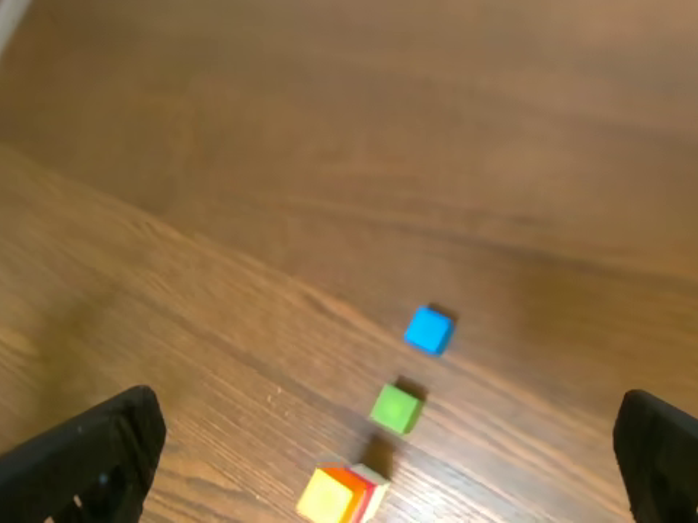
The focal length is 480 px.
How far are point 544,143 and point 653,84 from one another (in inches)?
3.89

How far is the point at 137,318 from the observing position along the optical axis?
468mm

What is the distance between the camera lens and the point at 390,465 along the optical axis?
0.345 meters

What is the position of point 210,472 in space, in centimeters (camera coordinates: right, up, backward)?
(-11.1, -17.1, -39.0)

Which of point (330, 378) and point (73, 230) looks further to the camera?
point (73, 230)

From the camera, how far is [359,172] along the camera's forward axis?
439 mm

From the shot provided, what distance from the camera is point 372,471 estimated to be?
34.7 centimetres

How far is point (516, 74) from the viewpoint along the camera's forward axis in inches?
16.41

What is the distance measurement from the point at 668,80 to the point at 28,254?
65.2 cm

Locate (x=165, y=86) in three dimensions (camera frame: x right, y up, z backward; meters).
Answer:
(-0.209, 0.201, -0.563)

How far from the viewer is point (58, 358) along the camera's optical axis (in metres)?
0.485

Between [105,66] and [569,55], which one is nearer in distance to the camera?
[569,55]

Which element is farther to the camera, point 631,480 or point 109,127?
point 109,127

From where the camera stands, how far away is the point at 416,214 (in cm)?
40.7

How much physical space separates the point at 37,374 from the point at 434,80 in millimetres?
479

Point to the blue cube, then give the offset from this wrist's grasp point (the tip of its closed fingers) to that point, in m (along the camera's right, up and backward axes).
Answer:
[428,330], offset (0.051, -0.019, -0.245)

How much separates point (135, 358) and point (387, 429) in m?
0.249

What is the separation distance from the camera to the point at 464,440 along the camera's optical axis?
0.333 m
